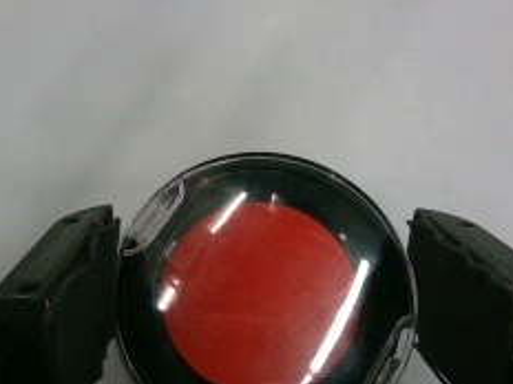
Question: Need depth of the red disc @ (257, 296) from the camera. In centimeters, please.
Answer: Maybe 8.5cm.

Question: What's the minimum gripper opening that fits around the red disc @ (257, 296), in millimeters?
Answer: Approximately 35mm.

